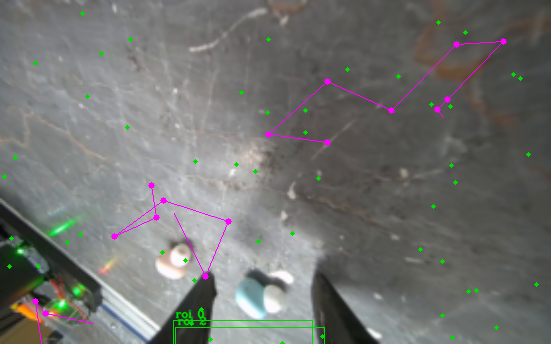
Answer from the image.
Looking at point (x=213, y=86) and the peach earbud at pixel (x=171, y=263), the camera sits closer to point (x=213, y=86).
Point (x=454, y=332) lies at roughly 8.2 centimeters from the camera.
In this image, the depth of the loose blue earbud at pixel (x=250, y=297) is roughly 10.6 centimeters.
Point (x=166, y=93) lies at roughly 8.6 centimeters from the camera.
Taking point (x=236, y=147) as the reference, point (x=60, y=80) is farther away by 2.5 centimeters.
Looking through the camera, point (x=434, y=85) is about 5.3 centimeters away.
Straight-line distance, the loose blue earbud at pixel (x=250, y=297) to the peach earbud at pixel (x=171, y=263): 5.6 centimeters.
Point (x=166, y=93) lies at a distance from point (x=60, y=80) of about 7.7 centimeters.
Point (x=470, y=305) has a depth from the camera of 7.4 centimeters.
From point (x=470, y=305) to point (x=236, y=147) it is 10.9 centimeters.
